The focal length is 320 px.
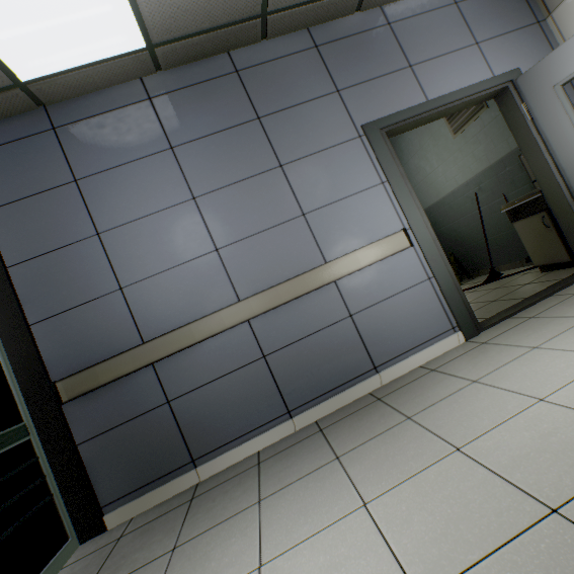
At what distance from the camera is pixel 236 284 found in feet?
8.98

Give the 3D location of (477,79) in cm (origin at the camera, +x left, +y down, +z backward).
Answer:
(-193, -211, -317)

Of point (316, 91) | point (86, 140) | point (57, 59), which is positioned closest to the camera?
point (57, 59)

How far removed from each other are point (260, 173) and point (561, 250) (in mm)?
3408

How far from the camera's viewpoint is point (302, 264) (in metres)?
2.81

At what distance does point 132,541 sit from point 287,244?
2.31 metres

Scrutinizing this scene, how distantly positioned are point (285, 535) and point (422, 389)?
4.36 ft

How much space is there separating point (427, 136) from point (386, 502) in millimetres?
5940

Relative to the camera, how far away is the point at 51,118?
2743mm

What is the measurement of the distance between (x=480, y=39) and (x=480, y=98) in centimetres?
62

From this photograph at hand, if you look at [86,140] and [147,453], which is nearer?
[147,453]

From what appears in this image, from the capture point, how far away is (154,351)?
2.56 metres

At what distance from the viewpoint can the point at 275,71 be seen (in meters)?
2.98

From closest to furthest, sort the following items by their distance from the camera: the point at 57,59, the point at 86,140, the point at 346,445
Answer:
the point at 346,445 < the point at 57,59 < the point at 86,140

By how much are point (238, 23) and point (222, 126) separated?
84 centimetres

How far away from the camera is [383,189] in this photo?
116 inches

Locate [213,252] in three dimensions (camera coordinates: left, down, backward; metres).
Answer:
(0.62, -0.29, -2.75)

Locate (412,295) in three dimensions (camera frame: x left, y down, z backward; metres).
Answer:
(-1.13, 0.07, -2.87)

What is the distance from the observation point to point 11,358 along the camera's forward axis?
8.22 ft

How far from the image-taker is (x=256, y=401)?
265cm

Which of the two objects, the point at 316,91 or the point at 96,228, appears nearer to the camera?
the point at 96,228

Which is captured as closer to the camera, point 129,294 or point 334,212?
point 129,294

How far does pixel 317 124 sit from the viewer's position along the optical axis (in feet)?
9.71
